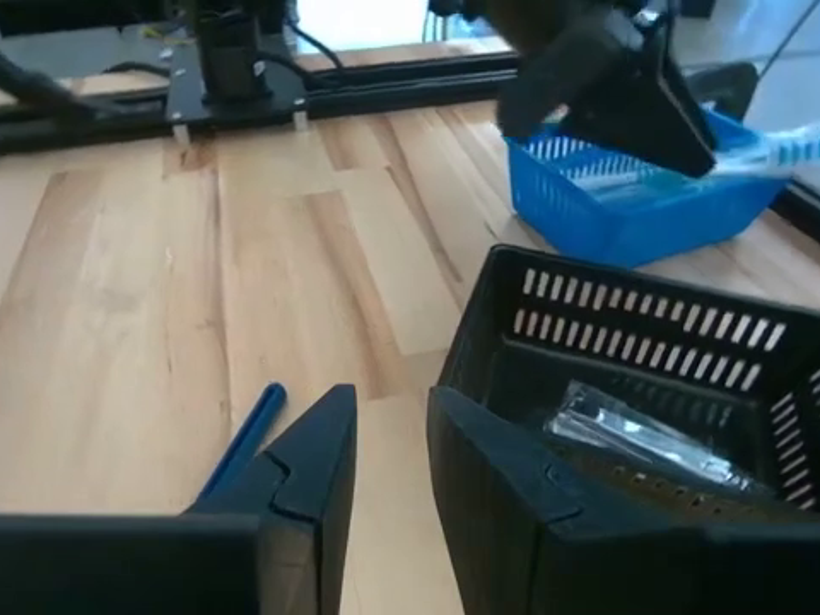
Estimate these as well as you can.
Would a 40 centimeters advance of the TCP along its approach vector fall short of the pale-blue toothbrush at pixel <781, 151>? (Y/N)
N.

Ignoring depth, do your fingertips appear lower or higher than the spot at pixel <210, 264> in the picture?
Lower.

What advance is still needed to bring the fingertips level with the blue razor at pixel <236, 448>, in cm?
12.1 centimeters.

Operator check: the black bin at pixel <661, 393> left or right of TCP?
Right.

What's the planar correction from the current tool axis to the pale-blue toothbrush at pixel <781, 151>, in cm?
Right by 22.3 centimeters, up by 3.2 centimeters.

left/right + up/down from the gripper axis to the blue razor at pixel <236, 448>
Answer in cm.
Left by 6.3 centimeters, down by 9.3 centimeters.

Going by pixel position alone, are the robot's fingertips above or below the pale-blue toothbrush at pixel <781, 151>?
Below.

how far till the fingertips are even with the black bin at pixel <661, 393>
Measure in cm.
14.6 centimeters.

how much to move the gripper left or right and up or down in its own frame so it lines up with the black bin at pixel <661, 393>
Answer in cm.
Right by 14.4 centimeters, down by 7.8 centimeters.

